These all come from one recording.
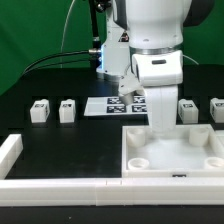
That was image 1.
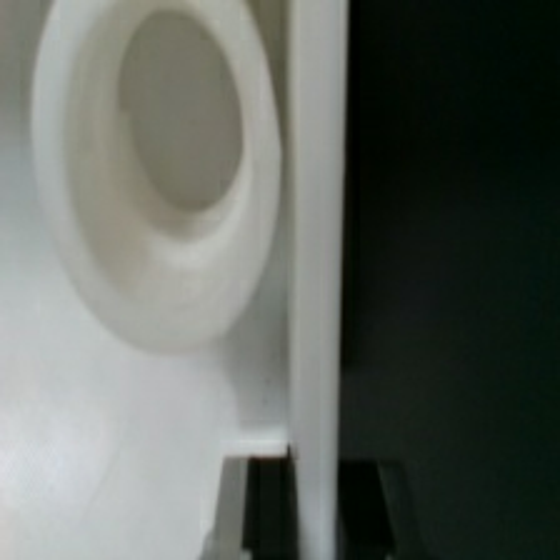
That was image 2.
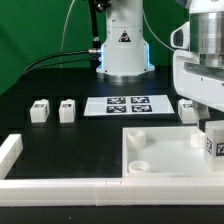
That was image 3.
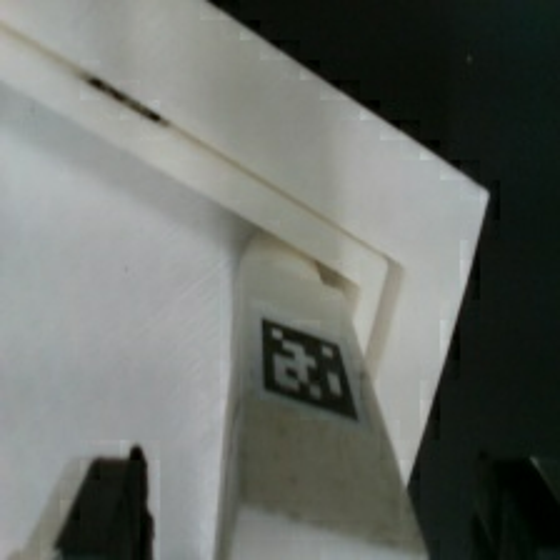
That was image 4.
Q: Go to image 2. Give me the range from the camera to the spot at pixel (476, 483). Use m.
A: ~0.122 m
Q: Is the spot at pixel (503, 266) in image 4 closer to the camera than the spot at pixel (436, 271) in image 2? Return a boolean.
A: False
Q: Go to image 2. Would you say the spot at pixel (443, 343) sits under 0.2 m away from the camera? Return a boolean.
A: True
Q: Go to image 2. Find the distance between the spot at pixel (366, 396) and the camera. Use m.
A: ~0.113 m
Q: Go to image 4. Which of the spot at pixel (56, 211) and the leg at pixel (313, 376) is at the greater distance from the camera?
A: The spot at pixel (56, 211)
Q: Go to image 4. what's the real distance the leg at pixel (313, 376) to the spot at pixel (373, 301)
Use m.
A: ~0.042 m
